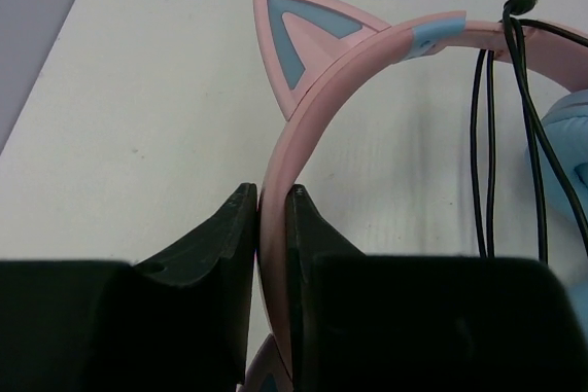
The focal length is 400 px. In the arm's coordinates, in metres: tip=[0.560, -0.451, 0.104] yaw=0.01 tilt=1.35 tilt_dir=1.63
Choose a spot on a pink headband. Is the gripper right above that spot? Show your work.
Pink headband: at (367, 68)
Spot straight below the gripper: (312, 246)
Offset right in the picture ≈ 0.039 m
Offset up in the picture ≈ 0.038 m
Picture right, in the arm's axes = (cos(yaw), sin(yaw)) = (cos(0.01), sin(0.01)) = (1.000, 0.010)
Picture up, in the arm's axes = (-sin(yaw), cos(yaw)) = (-0.010, 1.000)
Move = offset right × picture right + offset up × picture up = 0.039 × (1.000, 0.010) + 0.038 × (-0.010, 1.000) = (0.039, 0.038) m
Goal = tip + move = (0.560, -0.451) + (0.039, 0.038) = (0.599, -0.413) m
Length of the move = √(0.039² + 0.038²) = 0.054 m
Lined up (within 0.02 m)? 0.054 ≥ 0.02, so no
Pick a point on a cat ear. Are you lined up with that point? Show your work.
Cat ear: at (305, 33)
Spot straight below the gripper: (312, 246)
Offset right in the picture ≈ 0.018 m
Offset up in the picture ≈ 0.050 m
Picture right, in the arm's axes = (cos(yaw), sin(yaw)) = (cos(0.01), sin(0.01)) = (1.000, 0.010)
Picture up, in the arm's axes = (-sin(yaw), cos(yaw)) = (-0.010, 1.000)
Move = offset right × picture right + offset up × picture up = 0.018 × (1.000, 0.010) + 0.050 × (-0.010, 1.000) = (0.017, 0.050) m
Goal = tip + move = (0.560, -0.451) + (0.017, 0.050) = (0.577, -0.401) m
Length of the move = √(0.017² + 0.050²) = 0.053 m
Lined up (within 0.02 m)? 0.053 ≥ 0.02, so no
